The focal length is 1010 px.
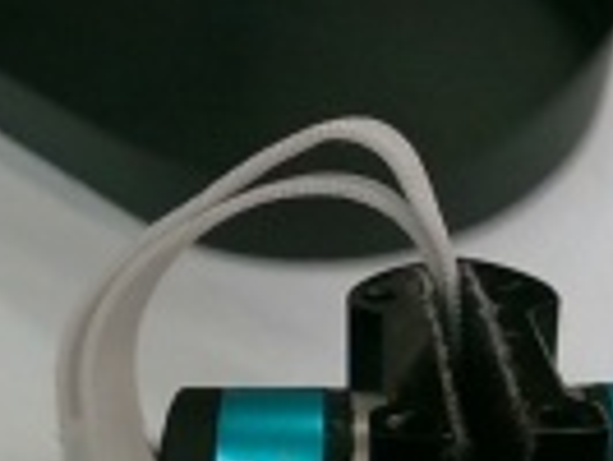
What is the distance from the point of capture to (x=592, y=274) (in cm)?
22.7

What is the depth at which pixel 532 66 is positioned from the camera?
10.62 inches

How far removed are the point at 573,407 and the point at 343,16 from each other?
0.221 meters

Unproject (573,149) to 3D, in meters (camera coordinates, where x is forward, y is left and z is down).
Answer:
(0.245, -0.066, -0.019)

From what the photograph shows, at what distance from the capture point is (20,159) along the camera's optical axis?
260mm

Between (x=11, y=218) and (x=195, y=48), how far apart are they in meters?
0.072

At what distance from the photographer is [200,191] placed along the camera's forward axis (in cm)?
21.6

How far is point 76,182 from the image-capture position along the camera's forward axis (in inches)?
9.96

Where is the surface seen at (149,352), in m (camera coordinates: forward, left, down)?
(0.221, 0.034, 0.027)

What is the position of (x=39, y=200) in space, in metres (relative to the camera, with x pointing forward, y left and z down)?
(0.250, 0.065, -0.007)

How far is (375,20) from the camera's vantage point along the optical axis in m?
0.286

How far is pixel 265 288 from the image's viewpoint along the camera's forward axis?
23.0 cm

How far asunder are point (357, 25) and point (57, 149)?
0.301 feet

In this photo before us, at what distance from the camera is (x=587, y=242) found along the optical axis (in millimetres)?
233

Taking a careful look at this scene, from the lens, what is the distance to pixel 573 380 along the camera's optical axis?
8.27 inches
